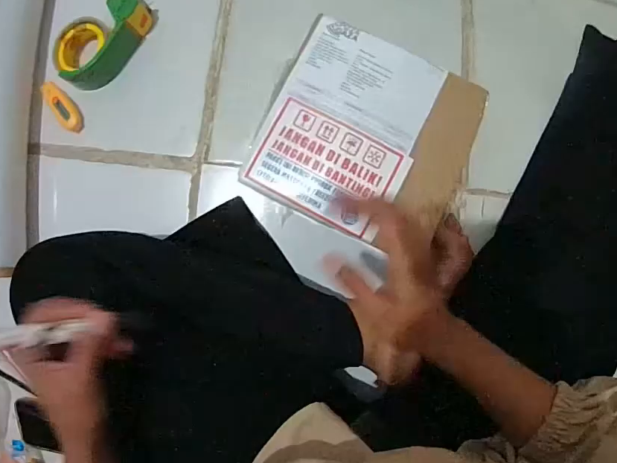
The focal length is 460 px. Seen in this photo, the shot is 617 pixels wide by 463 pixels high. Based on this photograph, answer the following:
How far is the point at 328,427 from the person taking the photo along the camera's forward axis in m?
0.381

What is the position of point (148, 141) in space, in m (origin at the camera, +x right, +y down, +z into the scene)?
(-0.210, -0.114, 0.569)

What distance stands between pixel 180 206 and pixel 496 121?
0.406m

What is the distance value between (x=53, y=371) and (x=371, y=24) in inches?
20.15

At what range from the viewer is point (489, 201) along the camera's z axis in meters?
0.527

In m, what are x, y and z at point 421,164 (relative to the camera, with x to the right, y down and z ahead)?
(0.113, -0.065, 0.446)

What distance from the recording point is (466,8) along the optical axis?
52.7cm

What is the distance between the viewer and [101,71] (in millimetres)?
518

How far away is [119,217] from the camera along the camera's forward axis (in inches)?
21.94

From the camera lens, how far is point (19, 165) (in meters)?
0.518

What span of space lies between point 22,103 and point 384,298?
52.6cm

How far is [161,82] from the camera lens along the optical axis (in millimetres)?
555

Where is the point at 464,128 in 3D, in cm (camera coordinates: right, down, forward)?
(16.1, -10.3, 44.8)

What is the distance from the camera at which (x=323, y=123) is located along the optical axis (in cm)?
44.6

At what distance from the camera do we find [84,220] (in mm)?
579
